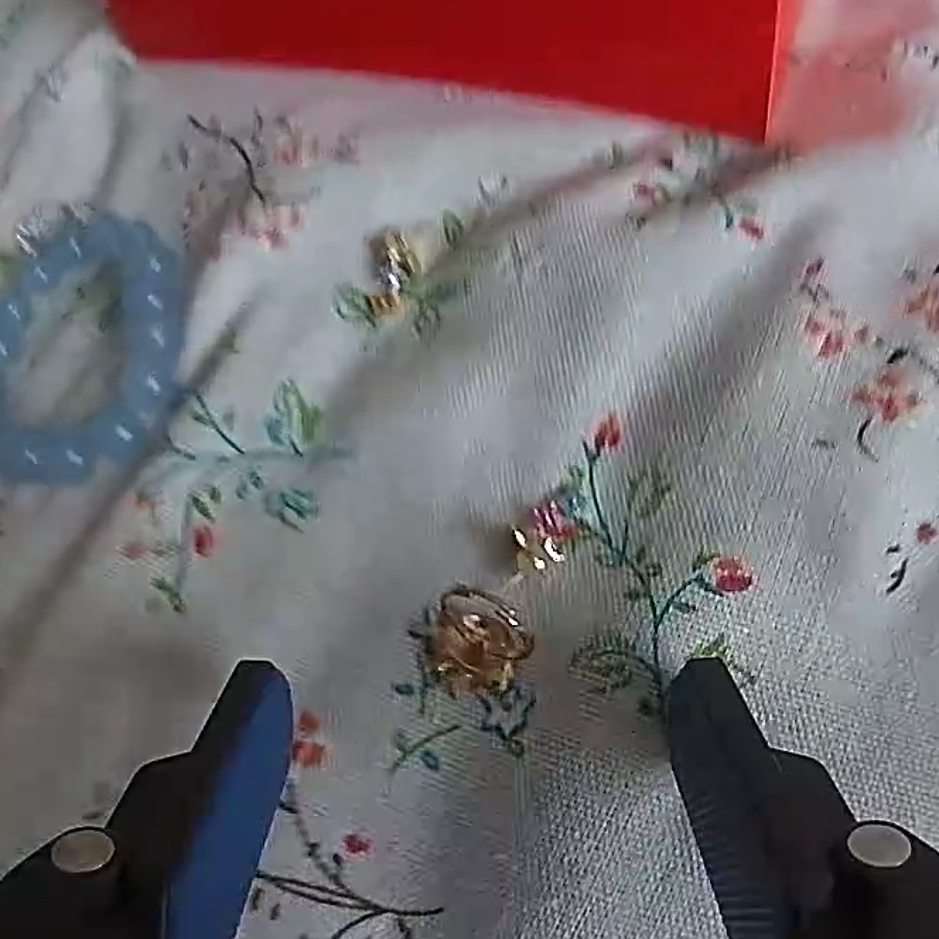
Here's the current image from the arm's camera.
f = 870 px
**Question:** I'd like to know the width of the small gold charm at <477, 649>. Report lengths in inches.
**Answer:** 0.6 in

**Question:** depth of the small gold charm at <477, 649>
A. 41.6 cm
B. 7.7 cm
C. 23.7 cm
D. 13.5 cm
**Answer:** D.

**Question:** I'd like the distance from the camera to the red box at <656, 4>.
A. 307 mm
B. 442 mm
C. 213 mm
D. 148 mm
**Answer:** D.

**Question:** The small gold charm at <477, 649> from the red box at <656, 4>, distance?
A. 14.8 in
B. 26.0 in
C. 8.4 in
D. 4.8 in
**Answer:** D.

